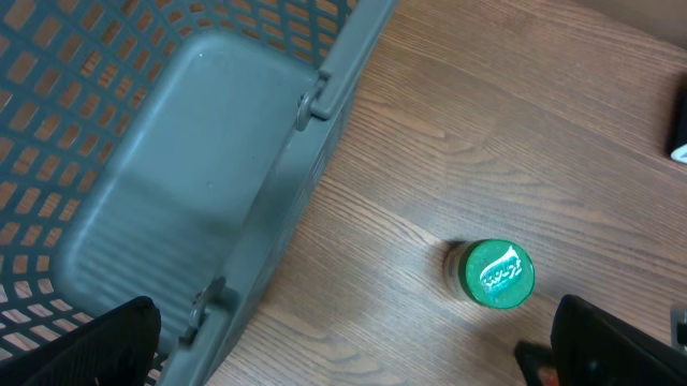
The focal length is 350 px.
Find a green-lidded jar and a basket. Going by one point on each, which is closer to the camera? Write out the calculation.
Green-lidded jar: pixel (487, 264), depth ≈ 32.6 cm
Basket: pixel (177, 98), depth ≈ 44.4 cm
Comparison: 32.6 < 44.4
Closer: green-lidded jar
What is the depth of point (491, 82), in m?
0.45
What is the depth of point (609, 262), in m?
0.41
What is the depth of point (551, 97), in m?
0.45
